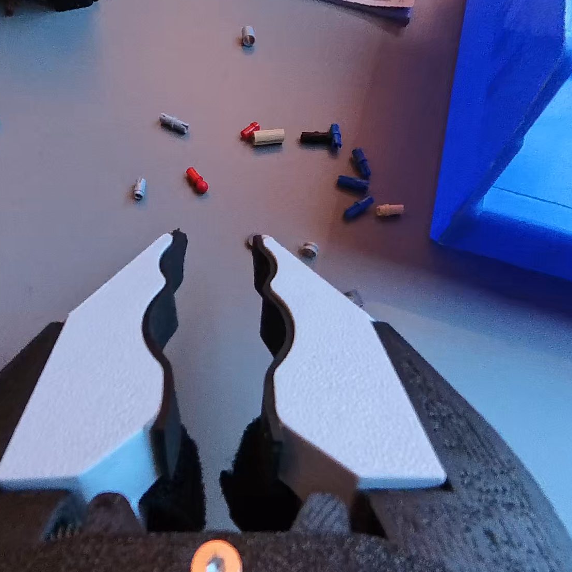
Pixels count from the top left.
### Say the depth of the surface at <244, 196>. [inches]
around 8.2 in

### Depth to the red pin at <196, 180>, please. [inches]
around 7.9 in

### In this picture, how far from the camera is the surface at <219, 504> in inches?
around 6.2 in

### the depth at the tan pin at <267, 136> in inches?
around 8.5 in

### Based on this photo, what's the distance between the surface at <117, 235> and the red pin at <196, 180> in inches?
around 1.9 in

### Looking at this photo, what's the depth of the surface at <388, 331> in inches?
around 3.8 in

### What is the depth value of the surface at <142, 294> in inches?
around 3.9 in

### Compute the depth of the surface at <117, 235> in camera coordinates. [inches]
around 7.4 in

